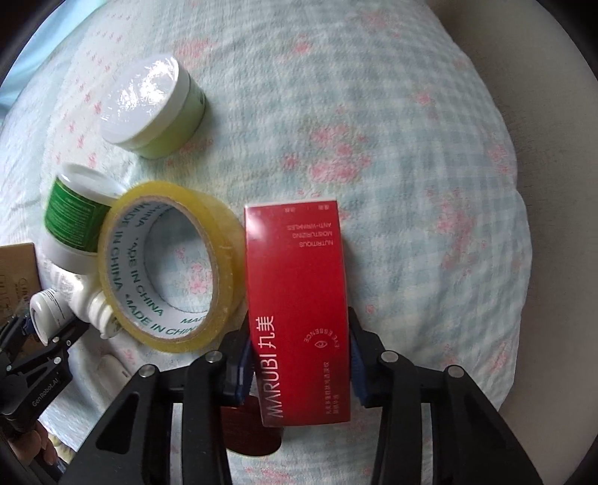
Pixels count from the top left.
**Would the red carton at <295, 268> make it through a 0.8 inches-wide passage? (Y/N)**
N

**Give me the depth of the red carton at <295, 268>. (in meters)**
0.093 meters

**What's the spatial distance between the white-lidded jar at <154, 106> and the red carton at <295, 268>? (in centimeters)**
13.5 centimeters

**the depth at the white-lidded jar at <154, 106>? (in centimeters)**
10.0 centimeters

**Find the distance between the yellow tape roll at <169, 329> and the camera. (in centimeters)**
12.2 centimeters

